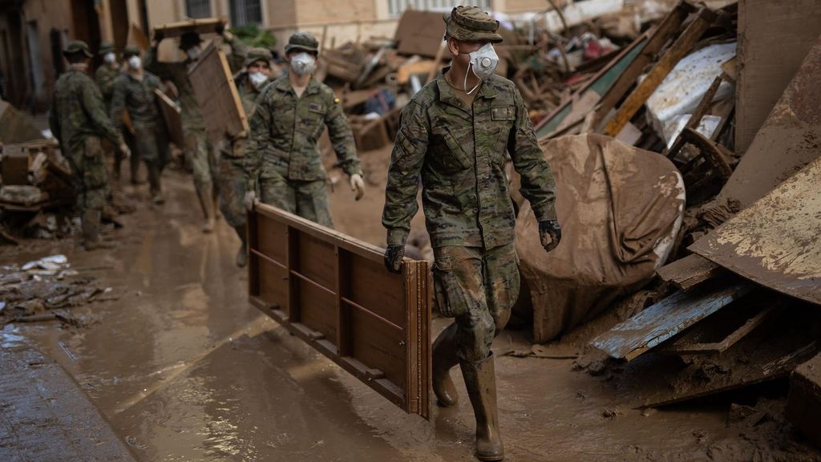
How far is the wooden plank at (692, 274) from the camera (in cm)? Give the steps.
Edges: (657, 274), (719, 267)
Physical size ≈ 34.3 cm
Size in the image = √((719 − 657)² + (274 − 267)²) = 62 px
Focal length ≈ 870 px
Depth = focal length × physical size / size in the image = 870 × 34.3 / 62 = 481.3 cm
